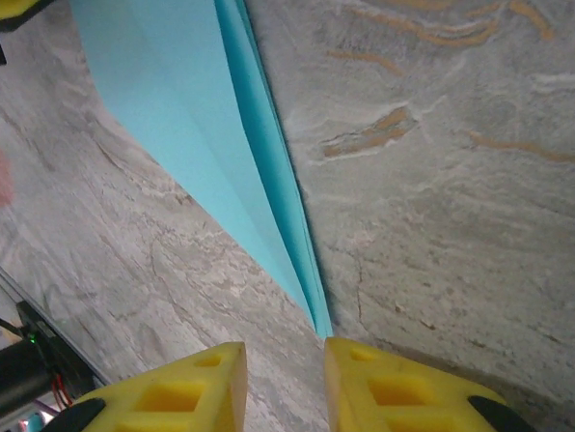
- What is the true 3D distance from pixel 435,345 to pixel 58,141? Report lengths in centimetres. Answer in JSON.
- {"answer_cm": 22.2}
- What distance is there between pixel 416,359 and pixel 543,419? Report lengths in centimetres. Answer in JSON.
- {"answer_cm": 2.7}
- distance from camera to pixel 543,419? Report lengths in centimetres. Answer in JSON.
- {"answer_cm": 7.7}
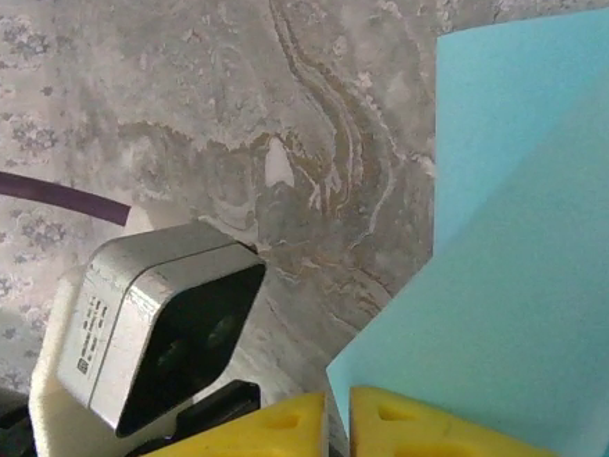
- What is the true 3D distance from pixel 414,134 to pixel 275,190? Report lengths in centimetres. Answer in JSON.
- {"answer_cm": 7.7}
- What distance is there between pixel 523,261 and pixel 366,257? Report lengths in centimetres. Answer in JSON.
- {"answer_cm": 7.1}
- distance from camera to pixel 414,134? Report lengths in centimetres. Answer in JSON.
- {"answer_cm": 13.0}
